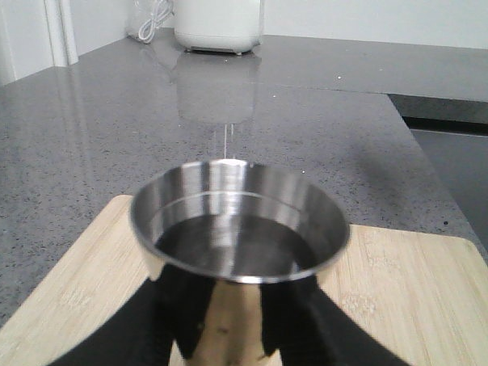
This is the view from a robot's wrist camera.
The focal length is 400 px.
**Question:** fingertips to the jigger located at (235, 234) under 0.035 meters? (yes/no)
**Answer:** Yes.

